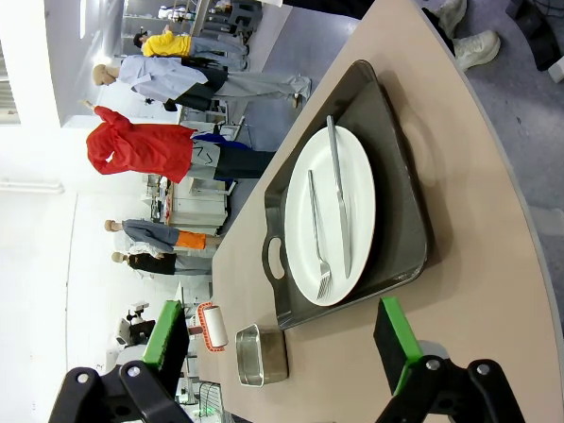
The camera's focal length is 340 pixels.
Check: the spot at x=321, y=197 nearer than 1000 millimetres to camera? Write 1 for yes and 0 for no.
1
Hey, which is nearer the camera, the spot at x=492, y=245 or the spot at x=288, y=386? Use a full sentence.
Comparing how far the spot at x=492, y=245 and the spot at x=288, y=386 are from the camera, the nearer is the spot at x=492, y=245.
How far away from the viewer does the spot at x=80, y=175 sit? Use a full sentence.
The camera sees the spot at x=80, y=175 at a depth of 4954 millimetres.
